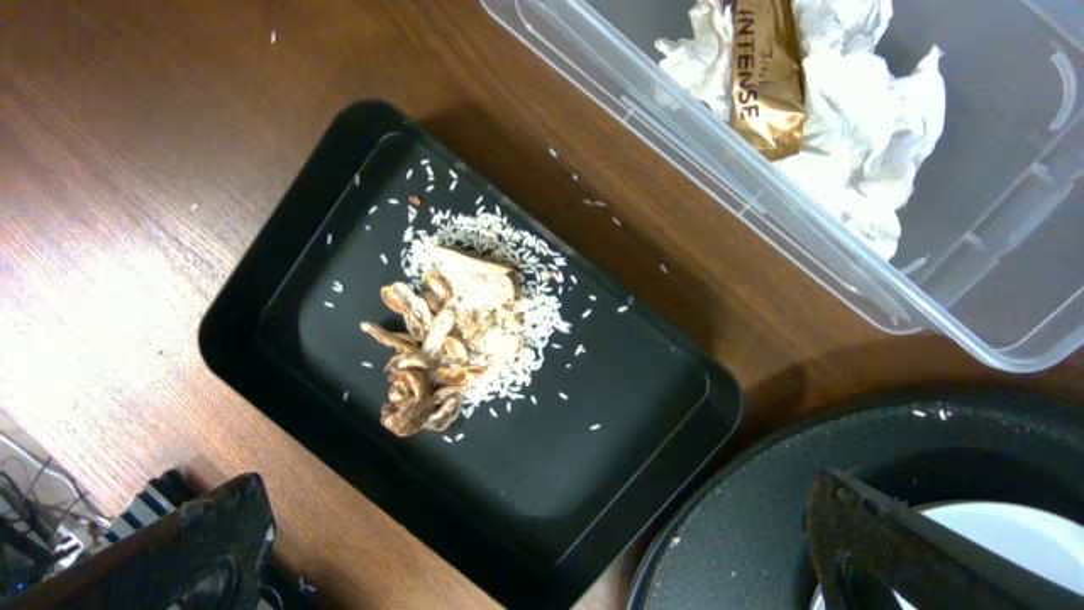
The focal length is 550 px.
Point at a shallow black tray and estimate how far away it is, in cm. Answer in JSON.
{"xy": [529, 499], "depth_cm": 34.6}
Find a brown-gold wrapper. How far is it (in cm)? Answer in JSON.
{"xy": [769, 92], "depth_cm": 27.5}
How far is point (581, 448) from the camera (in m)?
0.34
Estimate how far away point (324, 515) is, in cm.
36.5
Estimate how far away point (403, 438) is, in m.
0.35
